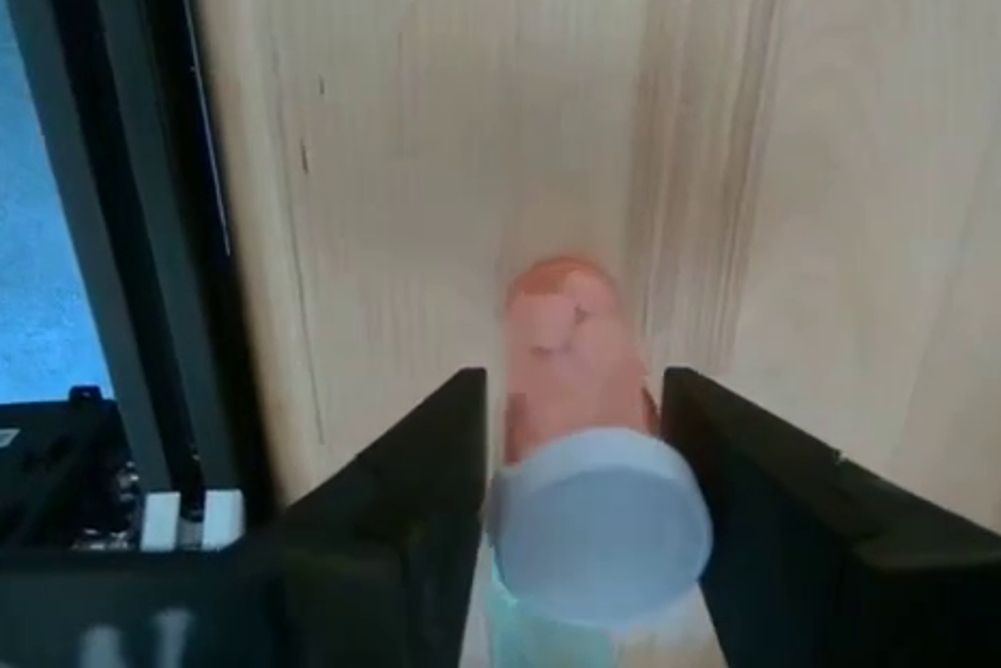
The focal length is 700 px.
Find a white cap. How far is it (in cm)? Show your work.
Position in the image: (600, 525)
Edge pixels: (496, 564), (700, 496)
Span in the image = √((700 - 496)² + (564 - 496)²) = 215 px
True span ≈ 2.5 cm
Distance = focal length × true span / span in the image = 700 × 2.5 / 215 = 8.1 cm
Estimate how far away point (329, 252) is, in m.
0.129
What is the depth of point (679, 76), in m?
0.121
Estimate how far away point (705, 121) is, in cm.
12.5
